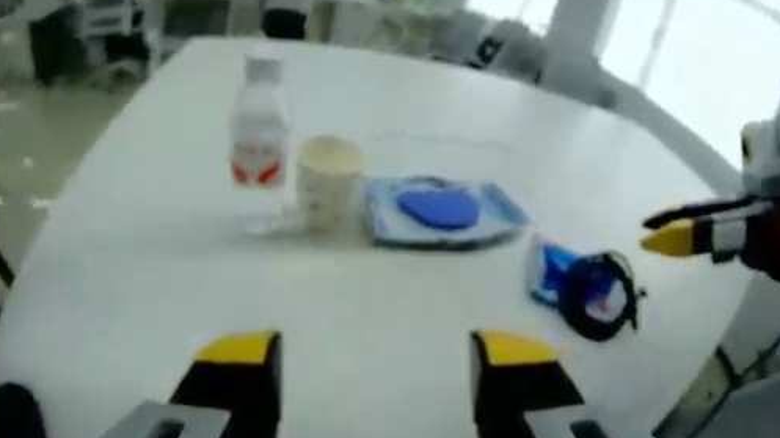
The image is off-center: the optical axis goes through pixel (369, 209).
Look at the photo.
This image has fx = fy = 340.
Prompt: I need the 3D location of the paper cup in the camera's coordinate frame (x forward, y right, z up). What is it in inches?
Response: (12.4, -1.6, 1.3)

Prompt: xyz of the blue tissue pack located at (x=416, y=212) relative to the camera, in inches, axes x forward, y right, z up.
Response: (15.1, 2.0, -0.7)

Prompt: camera frame is x forward, y right, z up. where is the tall bottle, in inches?
Response: (10.0, -3.5, 2.5)

